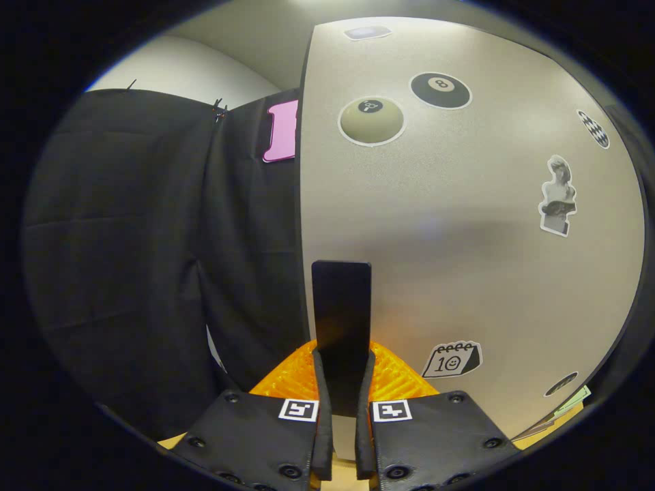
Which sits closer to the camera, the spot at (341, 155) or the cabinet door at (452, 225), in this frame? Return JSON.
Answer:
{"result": "cabinet door at (452, 225)"}
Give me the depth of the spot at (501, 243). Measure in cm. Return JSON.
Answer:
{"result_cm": 12.4}
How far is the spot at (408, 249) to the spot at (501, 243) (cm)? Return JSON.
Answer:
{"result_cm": 7.4}
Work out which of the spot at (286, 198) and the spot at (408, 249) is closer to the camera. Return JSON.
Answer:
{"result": "spot at (408, 249)"}
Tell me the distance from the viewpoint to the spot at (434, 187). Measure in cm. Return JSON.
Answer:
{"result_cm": 14.3}
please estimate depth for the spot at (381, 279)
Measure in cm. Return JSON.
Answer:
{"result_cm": 15.6}
